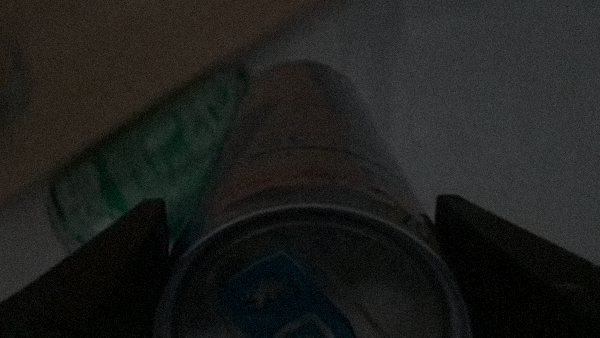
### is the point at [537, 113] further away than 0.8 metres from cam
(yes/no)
No

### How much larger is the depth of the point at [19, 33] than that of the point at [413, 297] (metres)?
0.177 metres

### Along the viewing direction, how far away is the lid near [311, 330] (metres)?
0.088 metres

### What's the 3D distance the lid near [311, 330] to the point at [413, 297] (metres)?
0.017 metres

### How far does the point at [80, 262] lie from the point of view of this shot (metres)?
0.074 metres

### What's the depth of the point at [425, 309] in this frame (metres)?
0.088 metres

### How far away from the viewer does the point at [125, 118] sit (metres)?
0.271 metres

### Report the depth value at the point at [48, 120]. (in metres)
0.267 metres

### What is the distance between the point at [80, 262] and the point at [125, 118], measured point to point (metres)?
0.208 metres

